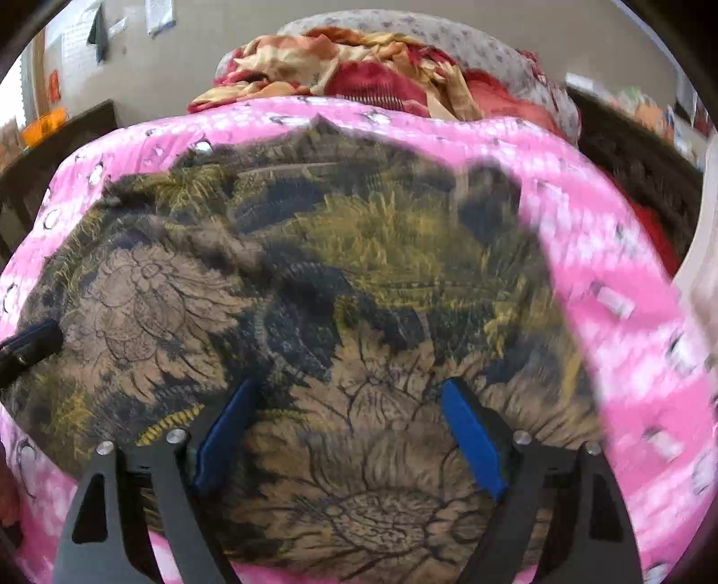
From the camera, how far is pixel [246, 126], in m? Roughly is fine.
roughly 0.24 m
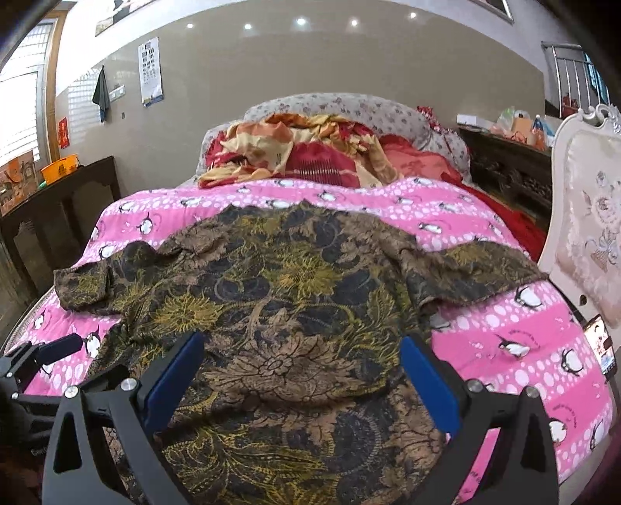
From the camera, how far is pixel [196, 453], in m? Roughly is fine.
roughly 0.13 m
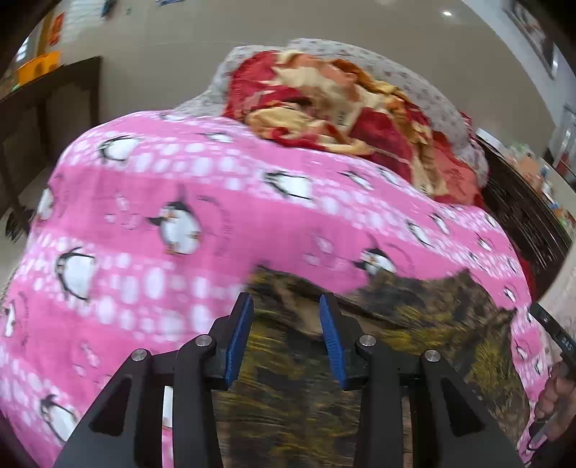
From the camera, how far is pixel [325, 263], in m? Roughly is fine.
roughly 0.19 m
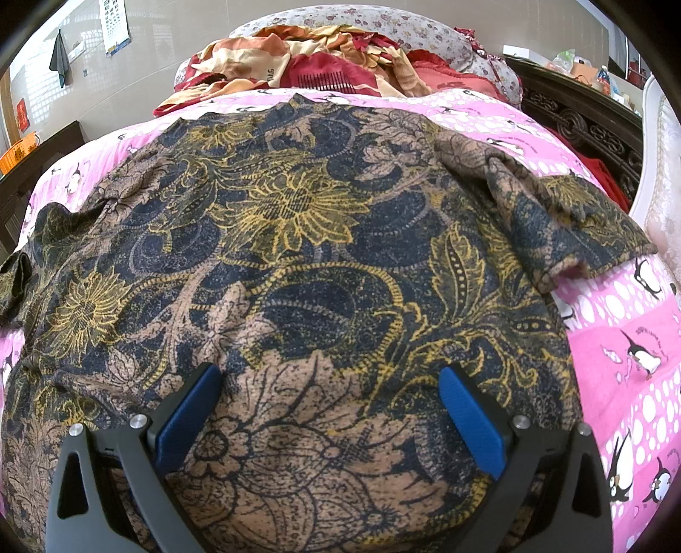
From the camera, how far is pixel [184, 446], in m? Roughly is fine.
roughly 0.07 m
